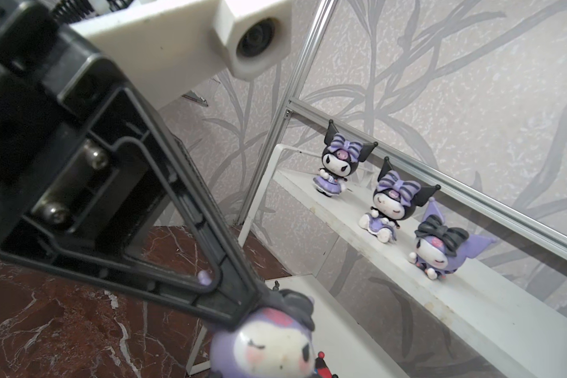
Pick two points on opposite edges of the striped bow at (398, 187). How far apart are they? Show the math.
Physical span ≈ 2.8 cm
Opposite edges: (381, 178), (413, 195)
Apparent span = √((413 - 381)² + (195 - 178)²) = 36 px
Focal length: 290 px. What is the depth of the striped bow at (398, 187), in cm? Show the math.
Distance from the camera = focal length × physical span / apparent span = 290 × 2.8 / 36 = 22.6 cm
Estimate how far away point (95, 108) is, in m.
0.09
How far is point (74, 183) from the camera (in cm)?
9.4
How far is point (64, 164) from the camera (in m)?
0.09
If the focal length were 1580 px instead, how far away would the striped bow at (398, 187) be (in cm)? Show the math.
Distance from the camera = focal length × physical span / apparent span = 1580 × 2.8 / 36 = 122.9 cm
